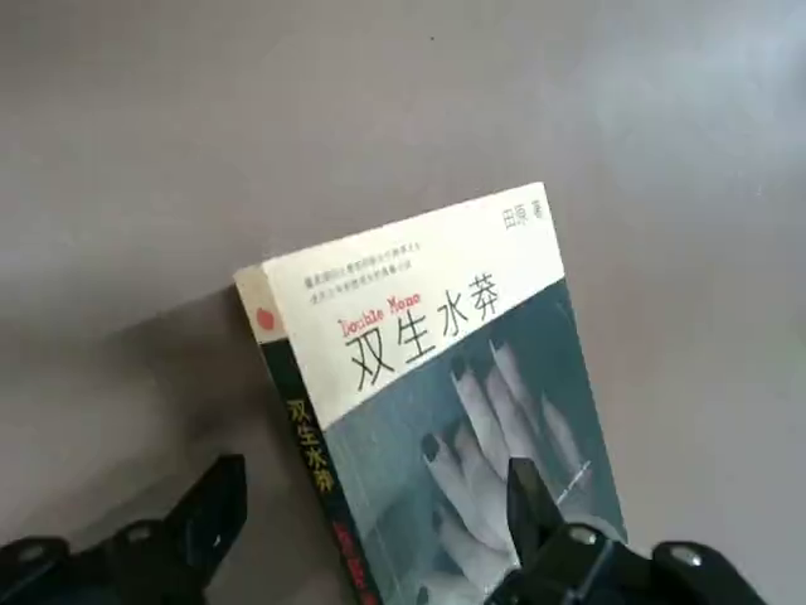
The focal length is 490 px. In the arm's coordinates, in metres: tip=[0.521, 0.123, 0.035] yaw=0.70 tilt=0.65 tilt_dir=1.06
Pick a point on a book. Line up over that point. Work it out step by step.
Book: at (418, 339)
Spot straight below the gripper: (379, 468)
Offset right in the image ~ 0.018 m
Offset up in the image ~ 0.042 m
Image right, in the arm's axes = (cos(yaw), sin(yaw)) = (cos(0.70), sin(0.70)) = (0.765, 0.644)
Image up, in the arm's axes = (-sin(yaw), cos(yaw)) = (-0.644, 0.765)
Move = offset right * image right + offset up * image up = 0.018 * (0.765, 0.644) + 0.042 * (-0.644, 0.765) = (-0.013, 0.044) m
New position = tip + move = (0.521, 0.123) + (-0.013, 0.044) = (0.508, 0.167) m
Length of the move = sqrt((-0.013)**2 + 0.044**2) = 0.046 m
Lined up to begin with (within 0.02 m)? 0.046 >= 0.02, so no
